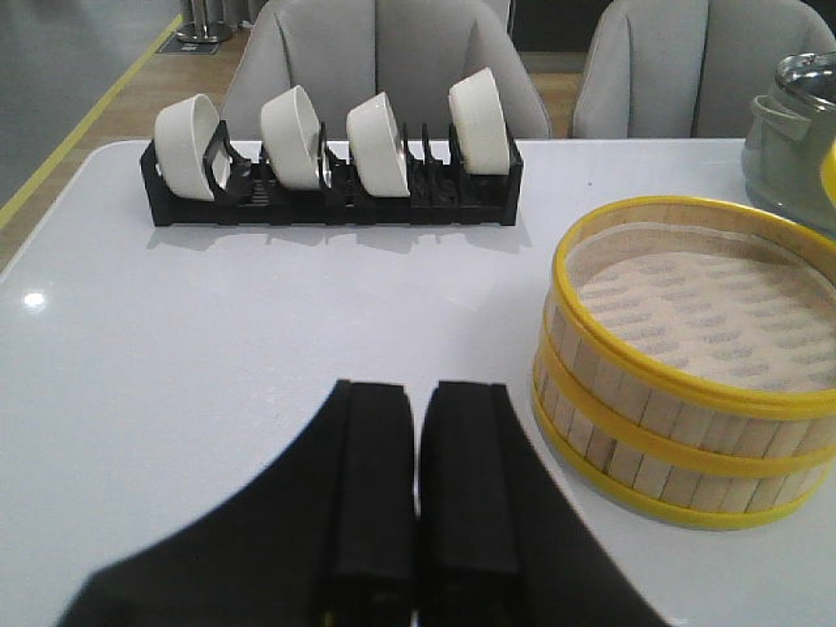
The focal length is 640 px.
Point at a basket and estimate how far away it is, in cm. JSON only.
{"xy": [686, 358], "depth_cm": 42.9}
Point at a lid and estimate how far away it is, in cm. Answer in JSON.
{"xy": [802, 75], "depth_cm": 75.1}
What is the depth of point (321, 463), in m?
0.088
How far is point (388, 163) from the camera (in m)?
0.679
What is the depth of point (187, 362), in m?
0.542
